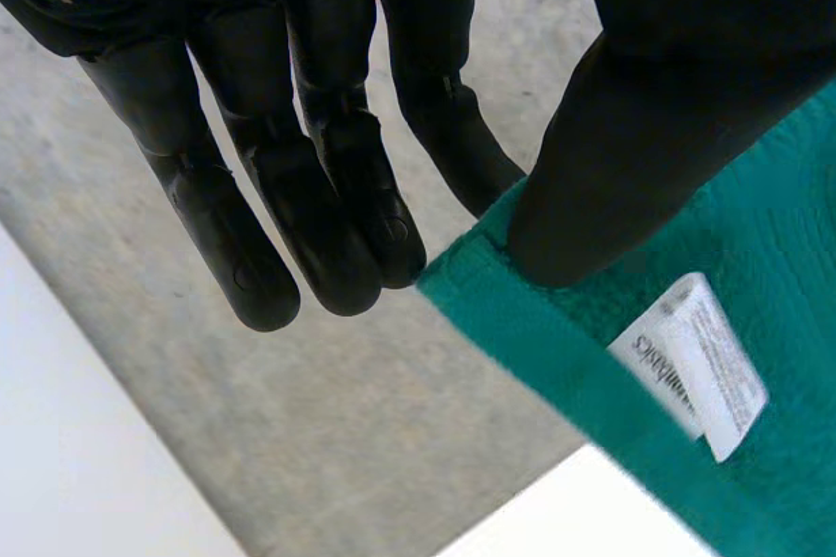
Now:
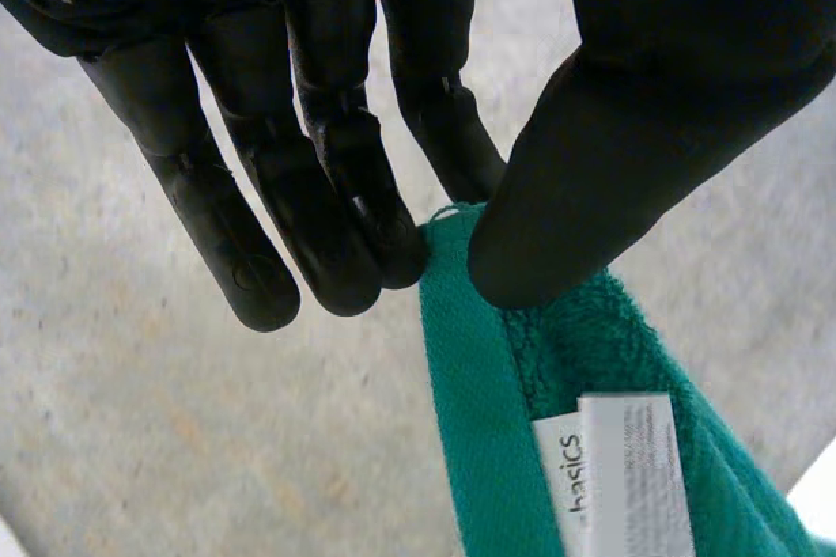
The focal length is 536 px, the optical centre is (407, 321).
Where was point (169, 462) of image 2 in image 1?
[164, 215]
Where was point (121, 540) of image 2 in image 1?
[119, 283]
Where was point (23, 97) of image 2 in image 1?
out of view
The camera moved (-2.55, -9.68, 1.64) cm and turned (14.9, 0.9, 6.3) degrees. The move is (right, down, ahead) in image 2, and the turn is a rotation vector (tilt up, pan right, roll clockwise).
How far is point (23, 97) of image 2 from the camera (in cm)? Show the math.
Match in image 1: out of view, so can't triangulate
Estimated depth ≈ 71.4 cm
